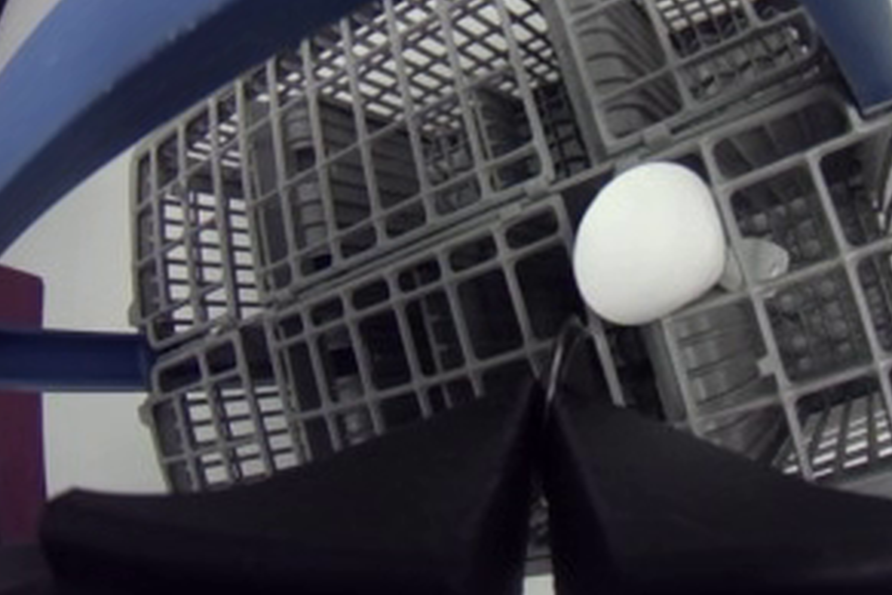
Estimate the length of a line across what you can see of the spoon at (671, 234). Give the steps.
Physical span: about 2.2 cm
Endpoints: (647, 165), (693, 298)
Apparent span = sqrt((693 - 647)^2 + (298 - 165)^2) = 141 px
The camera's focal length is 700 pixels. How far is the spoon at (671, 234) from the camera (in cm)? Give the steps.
Depth = focal length * physical span / apparent span = 700 * 2.2 / 141 = 10.9 cm
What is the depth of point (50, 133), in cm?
5.3
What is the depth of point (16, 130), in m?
0.056
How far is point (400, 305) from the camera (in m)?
0.151
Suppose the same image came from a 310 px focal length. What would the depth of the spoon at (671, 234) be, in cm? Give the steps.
Depth = focal length * physical span / apparent span = 310 * 2.2 / 141 = 4.8 cm
